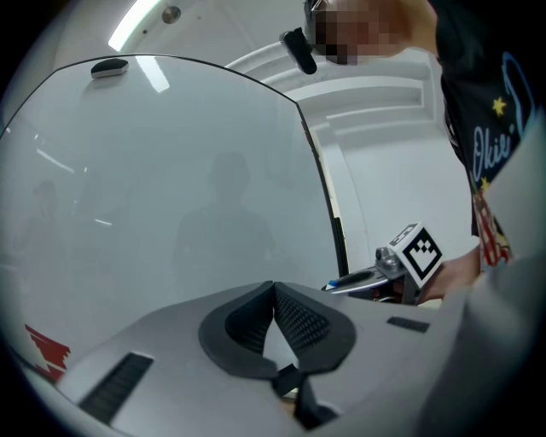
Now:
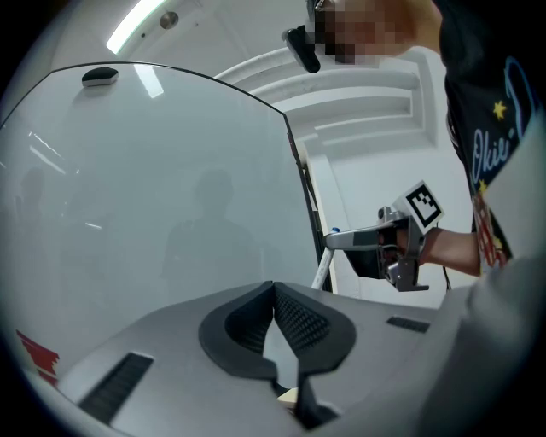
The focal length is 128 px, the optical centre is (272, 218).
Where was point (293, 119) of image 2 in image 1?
[305, 109]
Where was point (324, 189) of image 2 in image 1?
[337, 179]
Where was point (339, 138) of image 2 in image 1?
[351, 128]
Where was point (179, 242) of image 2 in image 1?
[202, 225]
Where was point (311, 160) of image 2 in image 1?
[324, 149]
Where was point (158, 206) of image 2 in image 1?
[180, 189]
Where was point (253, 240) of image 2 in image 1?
[275, 224]
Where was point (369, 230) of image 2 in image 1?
moved
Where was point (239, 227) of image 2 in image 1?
[261, 211]
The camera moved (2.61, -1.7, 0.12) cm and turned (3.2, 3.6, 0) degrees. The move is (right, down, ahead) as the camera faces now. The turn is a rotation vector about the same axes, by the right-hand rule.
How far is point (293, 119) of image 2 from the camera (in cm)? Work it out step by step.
Match in image 1: (305, 109)
Lens distortion: too large to triangulate
Depth by eye ~ 84.7 cm
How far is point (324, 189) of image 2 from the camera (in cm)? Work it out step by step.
Match in image 1: (337, 179)
Lens distortion: too large to triangulate
Depth by eye ~ 67.1 cm
